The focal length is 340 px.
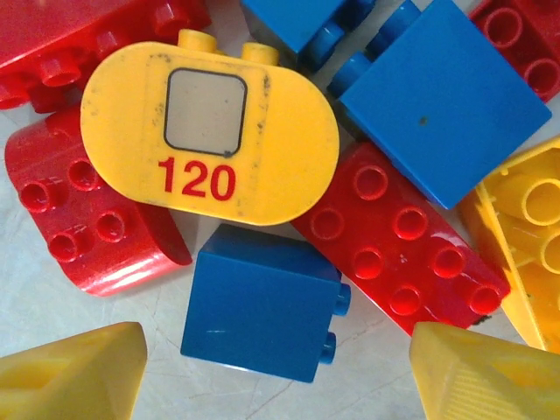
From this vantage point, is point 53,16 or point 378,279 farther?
point 378,279

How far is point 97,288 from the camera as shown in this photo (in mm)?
109

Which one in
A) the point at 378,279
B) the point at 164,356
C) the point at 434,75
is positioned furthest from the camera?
the point at 164,356

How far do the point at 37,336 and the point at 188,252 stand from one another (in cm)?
7.0

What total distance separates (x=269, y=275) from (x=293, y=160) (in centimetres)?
3.1

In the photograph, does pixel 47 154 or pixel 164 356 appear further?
pixel 164 356

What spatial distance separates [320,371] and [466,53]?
0.113 meters

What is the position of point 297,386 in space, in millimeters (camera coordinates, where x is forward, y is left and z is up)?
(131, -9, -67)

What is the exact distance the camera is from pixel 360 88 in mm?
80

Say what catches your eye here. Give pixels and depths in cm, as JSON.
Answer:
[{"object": "long red brick", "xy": [398, 254], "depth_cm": 9.7}, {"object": "curved red brick", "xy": [88, 211], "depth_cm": 9.8}, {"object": "blue cube", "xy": [258, 302], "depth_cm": 9.2}]

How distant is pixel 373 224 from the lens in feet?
0.312

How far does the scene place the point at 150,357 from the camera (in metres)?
0.131

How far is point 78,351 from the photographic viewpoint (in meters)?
0.073

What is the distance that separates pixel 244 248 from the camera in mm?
100

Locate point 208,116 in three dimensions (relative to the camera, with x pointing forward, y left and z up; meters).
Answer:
(0.081, 0.016, 0.022)

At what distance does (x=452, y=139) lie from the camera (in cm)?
8.1

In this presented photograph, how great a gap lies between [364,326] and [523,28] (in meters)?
0.102

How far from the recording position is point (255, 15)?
80mm
